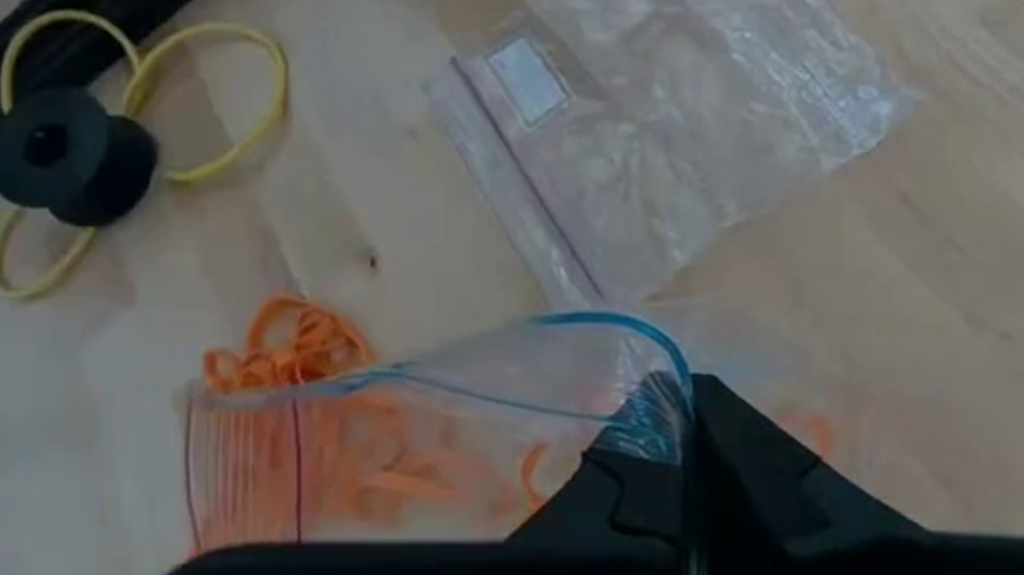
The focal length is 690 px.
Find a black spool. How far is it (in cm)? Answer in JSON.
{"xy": [70, 157], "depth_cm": 35.3}
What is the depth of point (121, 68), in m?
0.414
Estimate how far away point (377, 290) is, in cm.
31.7
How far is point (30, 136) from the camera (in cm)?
35.8
